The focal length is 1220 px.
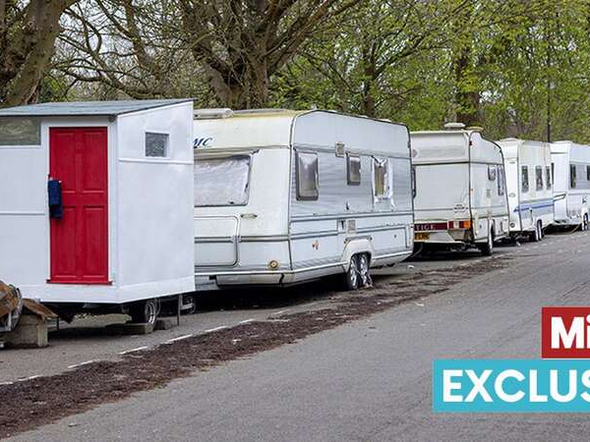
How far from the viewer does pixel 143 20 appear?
24278 millimetres

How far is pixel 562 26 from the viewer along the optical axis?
109ft

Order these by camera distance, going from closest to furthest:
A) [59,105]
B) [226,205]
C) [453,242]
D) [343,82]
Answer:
1. [59,105]
2. [226,205]
3. [453,242]
4. [343,82]

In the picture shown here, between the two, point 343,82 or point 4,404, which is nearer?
point 4,404

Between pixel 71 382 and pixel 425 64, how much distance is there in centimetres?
2589

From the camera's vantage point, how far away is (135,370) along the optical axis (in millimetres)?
11819

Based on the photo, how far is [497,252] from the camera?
30870 millimetres

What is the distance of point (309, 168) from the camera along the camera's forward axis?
18.7m

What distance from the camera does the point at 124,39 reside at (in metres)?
25.5

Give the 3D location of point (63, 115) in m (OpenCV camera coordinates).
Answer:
(-2.69, -1.23, 14.14)

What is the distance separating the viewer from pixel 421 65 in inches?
1402

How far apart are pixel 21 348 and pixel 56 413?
440cm

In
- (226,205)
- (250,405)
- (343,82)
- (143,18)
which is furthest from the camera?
(343,82)

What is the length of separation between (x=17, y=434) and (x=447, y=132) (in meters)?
20.4

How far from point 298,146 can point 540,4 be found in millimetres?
12989

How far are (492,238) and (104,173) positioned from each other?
17.5 metres

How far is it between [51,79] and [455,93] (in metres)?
17.4

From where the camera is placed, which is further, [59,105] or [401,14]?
[401,14]

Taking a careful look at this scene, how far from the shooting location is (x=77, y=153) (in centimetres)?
1422

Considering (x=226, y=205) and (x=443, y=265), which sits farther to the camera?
(x=443, y=265)

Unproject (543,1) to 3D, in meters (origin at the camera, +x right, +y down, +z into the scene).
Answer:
(5.97, -5.28, 29.14)

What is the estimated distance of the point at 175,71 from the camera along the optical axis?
894 inches

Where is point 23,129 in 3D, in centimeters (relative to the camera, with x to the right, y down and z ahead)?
(-321, -109, 1440)
